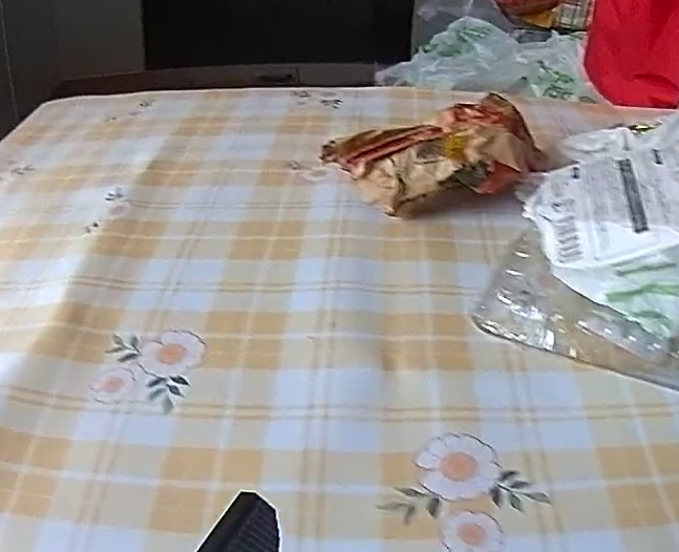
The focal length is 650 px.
Operator: Is the spot at pixel column 119, row 318 further away from the camera than the spot at pixel column 431, row 12?
Robot: nope
Operator: ok so the spot at pixel column 581, row 8 and the spot at pixel column 17, row 282, which one is further away from the camera in this shot
Tell me briefly.
Robot: The spot at pixel column 581, row 8, I'd say.
Operator: How long would a straight line from the spot at pixel column 533, row 346 to the spot at pixel column 119, row 318 be? Tell me briefly.
Robot: ~9.8 inches
